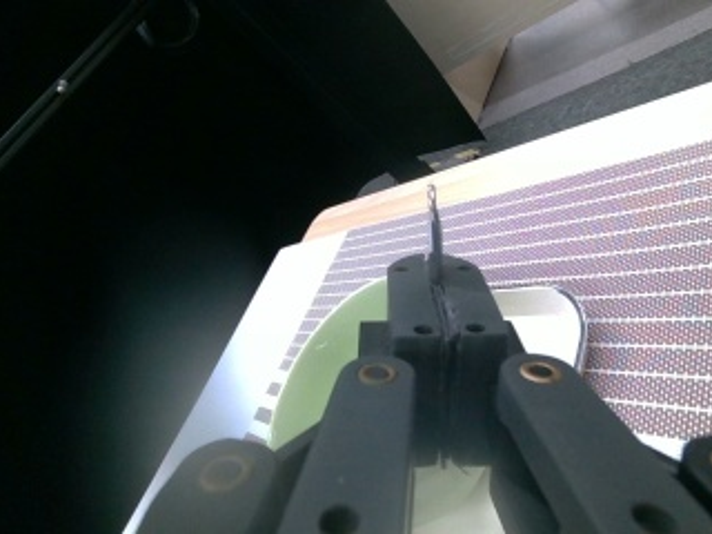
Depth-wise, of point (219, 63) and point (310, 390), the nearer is point (310, 390).
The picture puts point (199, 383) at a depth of 1.26 m.
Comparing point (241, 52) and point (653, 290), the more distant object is point (241, 52).
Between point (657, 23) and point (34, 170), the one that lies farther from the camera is point (657, 23).
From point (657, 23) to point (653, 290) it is 1.56 m.
